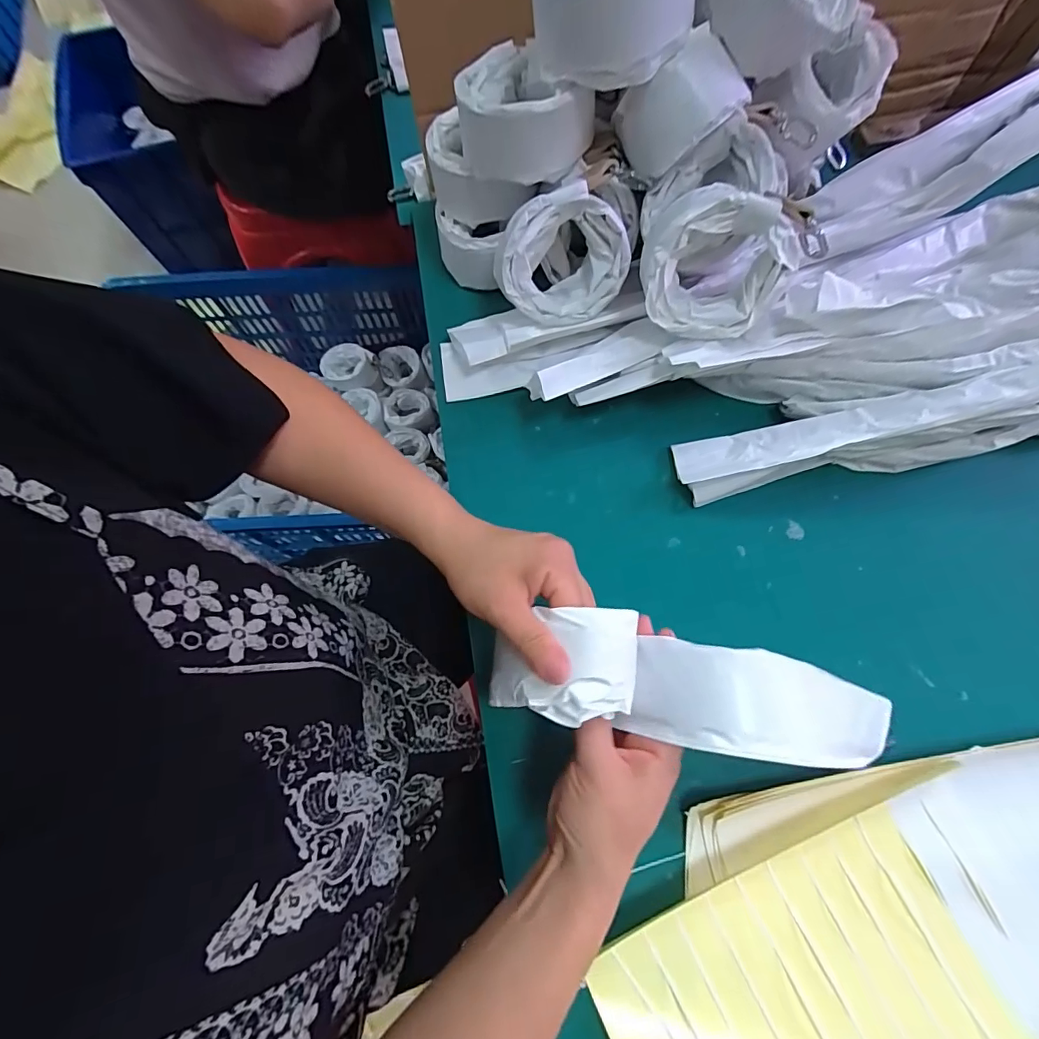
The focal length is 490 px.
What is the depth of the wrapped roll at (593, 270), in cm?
39.1
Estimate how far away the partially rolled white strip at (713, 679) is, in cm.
28.8
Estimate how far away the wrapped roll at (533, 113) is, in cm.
35.6
